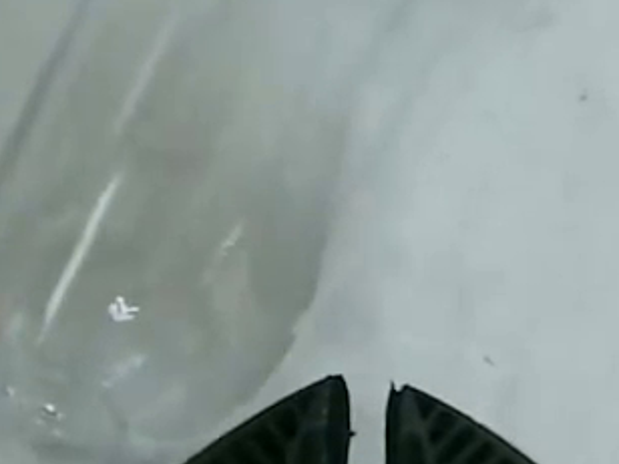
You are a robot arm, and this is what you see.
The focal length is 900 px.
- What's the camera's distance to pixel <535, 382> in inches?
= 5.5
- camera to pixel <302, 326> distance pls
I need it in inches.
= 5.6
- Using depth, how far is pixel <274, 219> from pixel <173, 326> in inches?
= 1.0
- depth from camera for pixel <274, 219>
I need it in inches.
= 5.4
